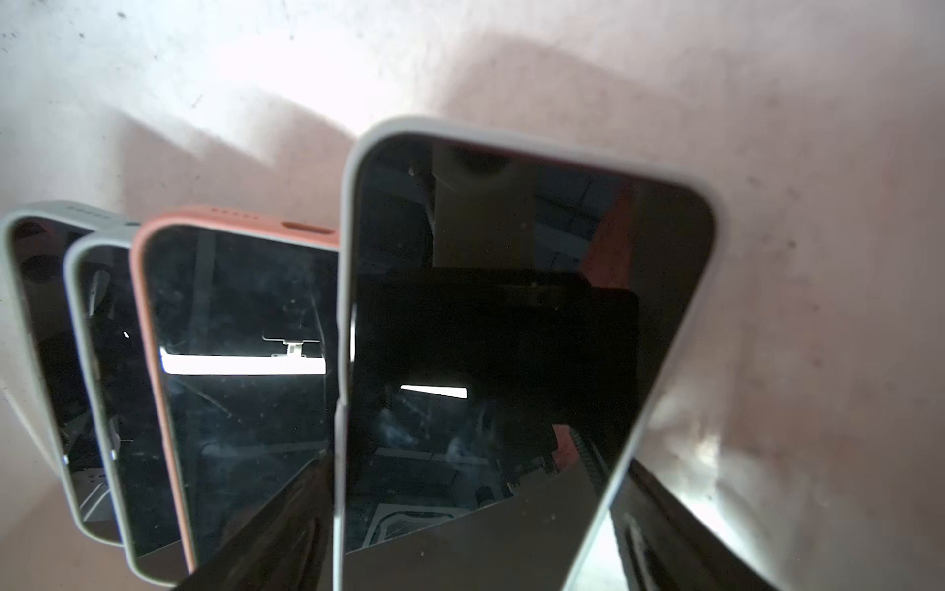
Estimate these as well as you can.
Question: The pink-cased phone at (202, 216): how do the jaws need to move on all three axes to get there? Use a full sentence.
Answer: To touch the pink-cased phone at (202, 216), the robot must shift its gripper 6.3 cm to the left, 6.8 cm up and 1.5 cm forward.

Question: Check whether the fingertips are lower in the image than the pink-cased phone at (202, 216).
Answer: Yes.

